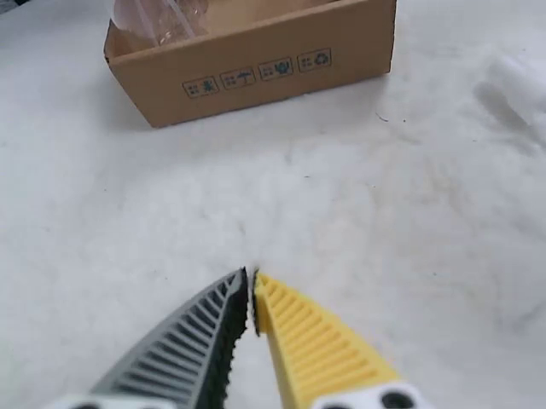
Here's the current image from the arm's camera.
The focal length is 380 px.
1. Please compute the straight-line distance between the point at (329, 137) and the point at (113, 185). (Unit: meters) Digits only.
0.150
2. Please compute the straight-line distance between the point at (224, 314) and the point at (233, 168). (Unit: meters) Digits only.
0.152
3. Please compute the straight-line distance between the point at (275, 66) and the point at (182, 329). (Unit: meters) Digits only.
0.192
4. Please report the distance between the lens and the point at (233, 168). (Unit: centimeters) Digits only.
24.9
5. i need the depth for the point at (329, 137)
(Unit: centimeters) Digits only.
24.2
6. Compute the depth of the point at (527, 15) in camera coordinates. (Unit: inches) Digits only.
9.7
